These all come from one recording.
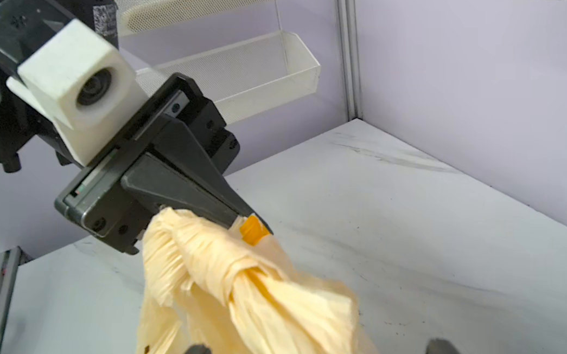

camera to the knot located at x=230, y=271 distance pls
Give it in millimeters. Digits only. 126
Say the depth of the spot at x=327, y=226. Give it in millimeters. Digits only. 579
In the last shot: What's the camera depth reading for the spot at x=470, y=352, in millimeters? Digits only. 377
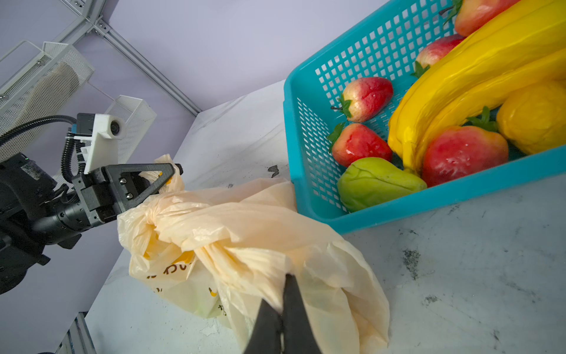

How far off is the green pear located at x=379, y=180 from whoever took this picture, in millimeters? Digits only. 199
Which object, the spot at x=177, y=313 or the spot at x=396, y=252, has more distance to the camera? spot at x=177, y=313
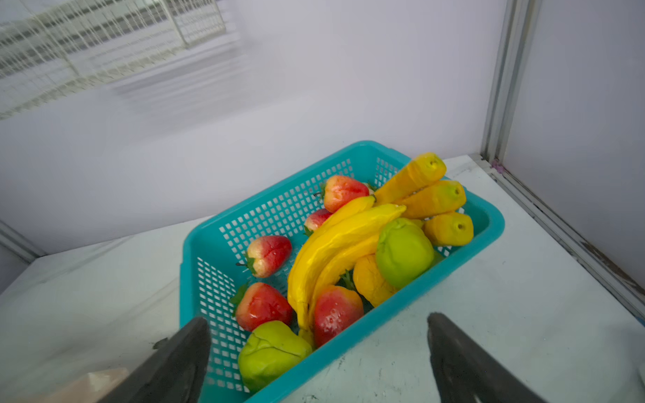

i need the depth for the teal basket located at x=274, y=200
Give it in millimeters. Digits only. 396
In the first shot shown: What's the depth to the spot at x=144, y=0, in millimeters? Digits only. 502
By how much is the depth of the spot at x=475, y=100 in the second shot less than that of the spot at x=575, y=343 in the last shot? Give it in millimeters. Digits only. 50
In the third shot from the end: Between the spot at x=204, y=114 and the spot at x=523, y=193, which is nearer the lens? spot at x=204, y=114
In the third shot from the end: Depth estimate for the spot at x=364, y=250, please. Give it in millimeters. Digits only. 520
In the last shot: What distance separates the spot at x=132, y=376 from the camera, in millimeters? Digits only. 65
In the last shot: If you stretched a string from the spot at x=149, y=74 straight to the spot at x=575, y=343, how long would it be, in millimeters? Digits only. 673
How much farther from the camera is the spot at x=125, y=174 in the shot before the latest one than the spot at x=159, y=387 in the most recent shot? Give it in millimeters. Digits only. 199
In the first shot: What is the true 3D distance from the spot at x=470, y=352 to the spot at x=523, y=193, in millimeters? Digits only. 281
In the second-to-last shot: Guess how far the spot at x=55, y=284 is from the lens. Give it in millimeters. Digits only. 552
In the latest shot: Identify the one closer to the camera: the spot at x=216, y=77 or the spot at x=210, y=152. spot at x=216, y=77
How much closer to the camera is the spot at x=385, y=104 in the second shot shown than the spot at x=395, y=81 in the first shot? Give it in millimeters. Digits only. 426
